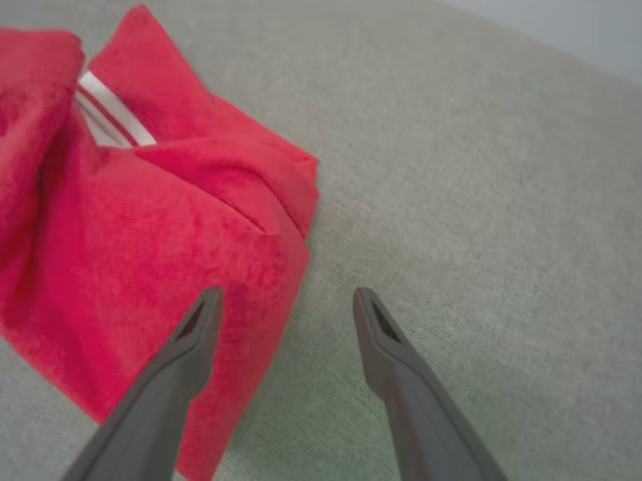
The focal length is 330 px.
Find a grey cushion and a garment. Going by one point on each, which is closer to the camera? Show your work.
Grey cushion: at (515, 176), depth ≈ 19.8 cm
Garment: at (135, 198), depth ≈ 13.0 cm
Depths: 13.0 < 19.8
Closer to the camera: garment
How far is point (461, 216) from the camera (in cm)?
18.6
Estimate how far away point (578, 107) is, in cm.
22.3
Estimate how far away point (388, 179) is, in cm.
19.5
